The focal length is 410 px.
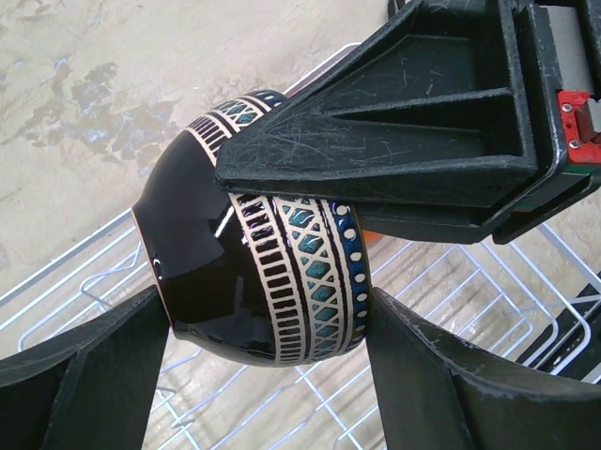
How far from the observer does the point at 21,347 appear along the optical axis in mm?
381

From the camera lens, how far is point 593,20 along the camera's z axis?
108 mm

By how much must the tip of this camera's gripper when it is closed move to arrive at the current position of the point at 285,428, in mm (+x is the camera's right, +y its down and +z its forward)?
(-2, 165, 228)

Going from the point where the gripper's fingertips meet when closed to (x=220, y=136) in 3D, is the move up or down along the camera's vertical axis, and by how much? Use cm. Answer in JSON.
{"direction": "up", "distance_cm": 5.2}

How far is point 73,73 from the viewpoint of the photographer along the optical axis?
44.8 centimetres

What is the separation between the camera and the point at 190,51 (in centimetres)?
45.8

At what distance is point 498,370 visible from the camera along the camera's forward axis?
74mm

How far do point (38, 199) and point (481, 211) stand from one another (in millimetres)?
439

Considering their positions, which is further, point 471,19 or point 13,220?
point 13,220

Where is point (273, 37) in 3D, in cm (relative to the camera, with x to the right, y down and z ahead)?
(-3.1, -21.7, 46.5)

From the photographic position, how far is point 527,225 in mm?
133

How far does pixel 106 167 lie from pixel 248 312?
0.372 metres

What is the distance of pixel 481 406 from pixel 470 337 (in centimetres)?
37.3

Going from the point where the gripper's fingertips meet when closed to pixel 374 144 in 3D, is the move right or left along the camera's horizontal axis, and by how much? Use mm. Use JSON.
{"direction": "right", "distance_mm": 33}

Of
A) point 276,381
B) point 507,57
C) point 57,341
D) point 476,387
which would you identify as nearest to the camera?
point 476,387

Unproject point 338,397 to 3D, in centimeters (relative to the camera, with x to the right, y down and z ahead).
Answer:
(3.6, 16.4, 38.2)

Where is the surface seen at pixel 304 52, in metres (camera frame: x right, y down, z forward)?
(0.004, -0.196, 0.462)

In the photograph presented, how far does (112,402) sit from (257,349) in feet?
0.144

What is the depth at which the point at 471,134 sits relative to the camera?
4.72 inches

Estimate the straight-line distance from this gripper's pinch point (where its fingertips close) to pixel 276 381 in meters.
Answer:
0.267

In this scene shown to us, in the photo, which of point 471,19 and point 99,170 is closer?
point 471,19

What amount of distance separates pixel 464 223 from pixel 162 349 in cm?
11.0

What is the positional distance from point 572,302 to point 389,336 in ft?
1.155

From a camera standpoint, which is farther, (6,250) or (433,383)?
(6,250)

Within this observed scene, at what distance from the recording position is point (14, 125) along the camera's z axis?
43.2cm

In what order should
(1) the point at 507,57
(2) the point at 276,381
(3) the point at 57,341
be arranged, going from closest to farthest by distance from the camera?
1. (3) the point at 57,341
2. (1) the point at 507,57
3. (2) the point at 276,381

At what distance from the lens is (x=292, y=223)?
0.377 ft
